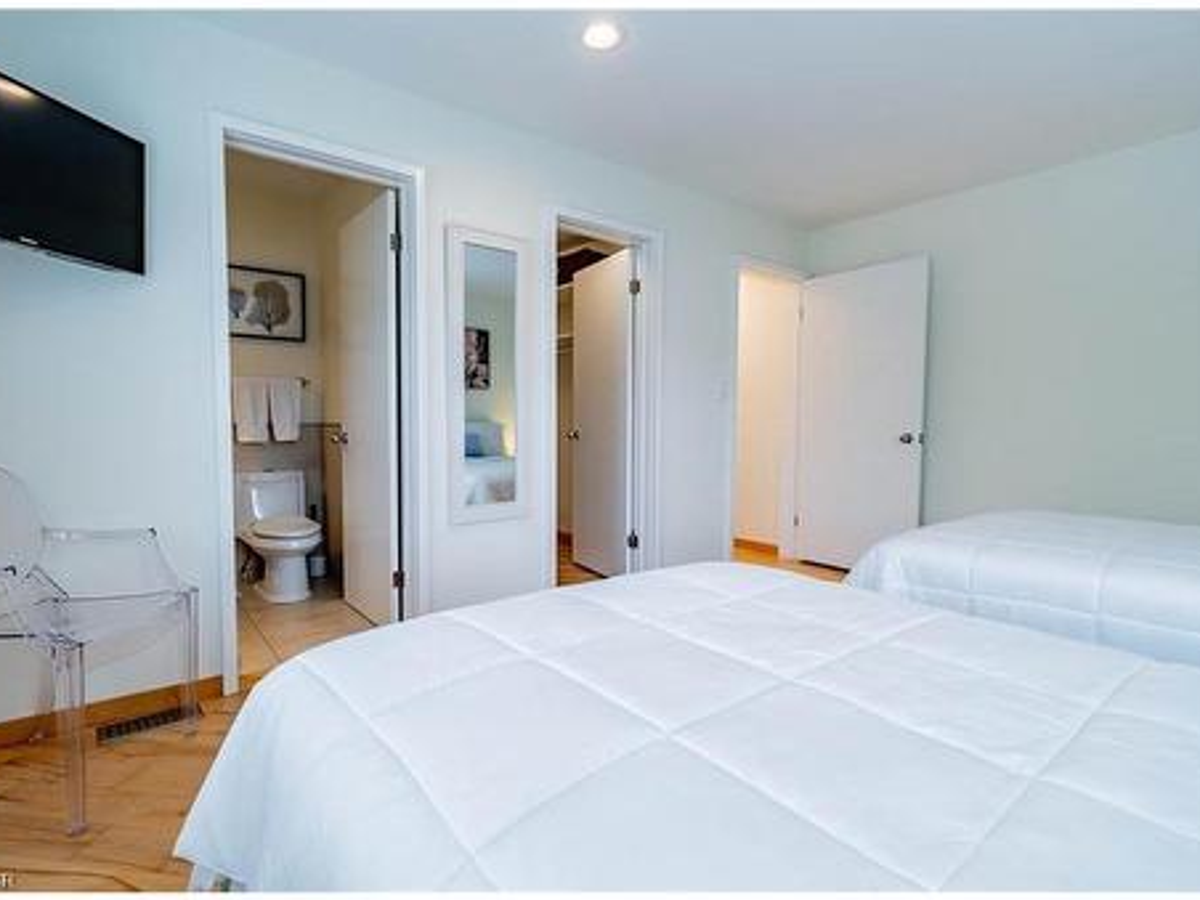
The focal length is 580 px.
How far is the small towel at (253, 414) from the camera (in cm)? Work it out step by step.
Edge pixels: (250, 377), (251, 444)
True size ≈ 40.1 cm
Apparent size = √((251 − 250)² + (444 − 377)²) = 67 px
Distance = focal length × true size ÷ apparent size = 580 × 40.1 ÷ 67 = 347.1 cm
